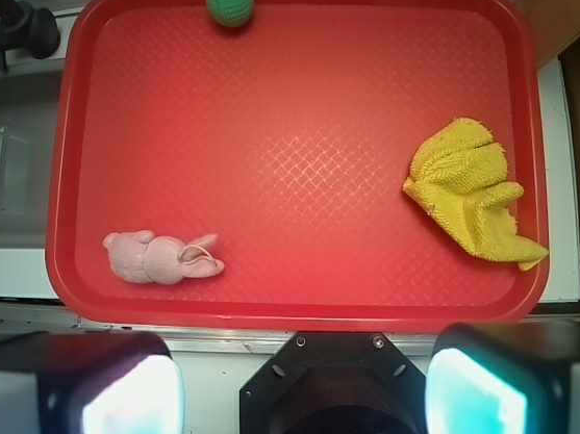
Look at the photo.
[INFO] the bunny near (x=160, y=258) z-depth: 27.4cm
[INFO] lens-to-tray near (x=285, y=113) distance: 31.3cm
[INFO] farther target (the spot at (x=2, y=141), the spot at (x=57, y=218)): the spot at (x=2, y=141)
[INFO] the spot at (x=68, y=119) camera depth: 30.4cm
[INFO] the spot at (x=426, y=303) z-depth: 29.1cm
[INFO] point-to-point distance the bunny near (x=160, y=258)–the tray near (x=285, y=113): 16.6cm
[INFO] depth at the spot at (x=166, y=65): 31.9cm
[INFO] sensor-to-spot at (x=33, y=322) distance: 31.4cm
